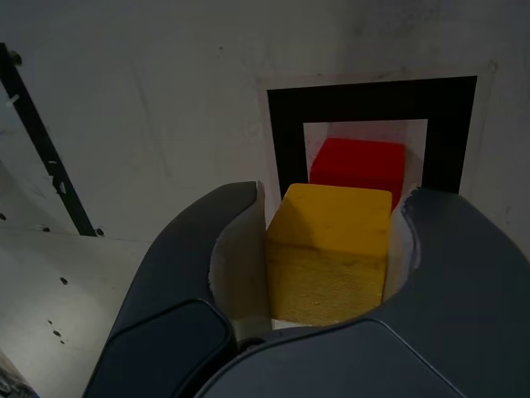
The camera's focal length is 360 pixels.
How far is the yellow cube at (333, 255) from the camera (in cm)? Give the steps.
Physical span ≈ 3.5 cm
Edges: (266, 250), (386, 260)
Span in the image = √((386 − 266)² + (260 − 250)²) = 120 px
Distance from the camera = focal length × physical span / span in the image = 360 × 3.5 / 120 = 10.5 cm
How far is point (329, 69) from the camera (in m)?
0.172
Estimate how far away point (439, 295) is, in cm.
6.5
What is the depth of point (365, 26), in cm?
15.8
